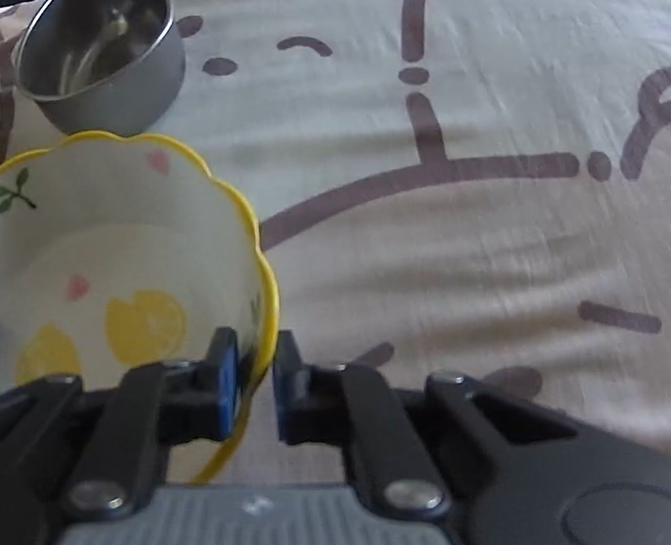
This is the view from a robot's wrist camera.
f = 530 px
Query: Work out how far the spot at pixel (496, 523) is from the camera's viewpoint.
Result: Roughly 5.5 cm from the viewpoint.
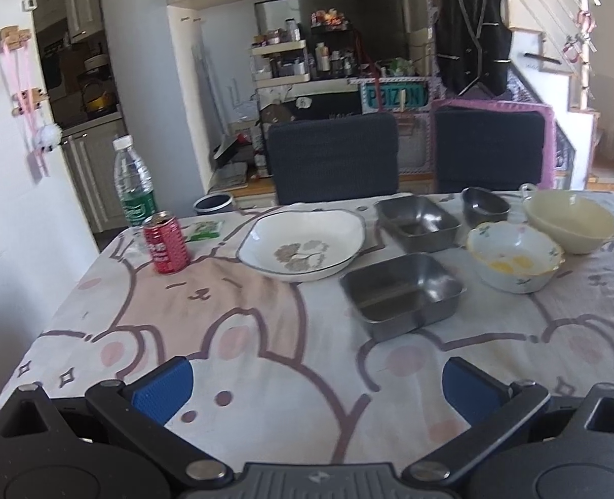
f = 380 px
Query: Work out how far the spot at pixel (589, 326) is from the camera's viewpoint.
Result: Roughly 38.2 cm from the viewpoint.
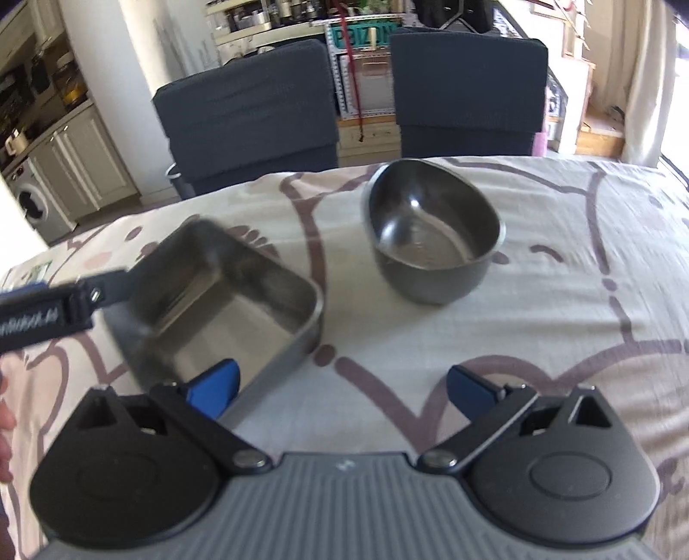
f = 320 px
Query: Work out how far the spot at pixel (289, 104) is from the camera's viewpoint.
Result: Roughly 58.6 cm from the viewpoint.
